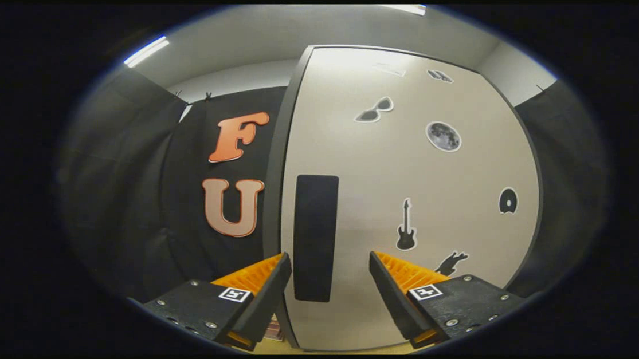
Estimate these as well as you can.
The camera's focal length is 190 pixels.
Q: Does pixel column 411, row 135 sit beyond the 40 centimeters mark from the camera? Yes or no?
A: No
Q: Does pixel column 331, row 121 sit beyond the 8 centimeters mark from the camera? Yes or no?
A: Yes
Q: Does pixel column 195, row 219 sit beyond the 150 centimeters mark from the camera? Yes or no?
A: No
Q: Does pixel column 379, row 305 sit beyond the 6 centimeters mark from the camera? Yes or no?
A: Yes
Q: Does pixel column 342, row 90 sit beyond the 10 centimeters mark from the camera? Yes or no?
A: Yes
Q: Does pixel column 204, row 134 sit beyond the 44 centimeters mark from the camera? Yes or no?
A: Yes
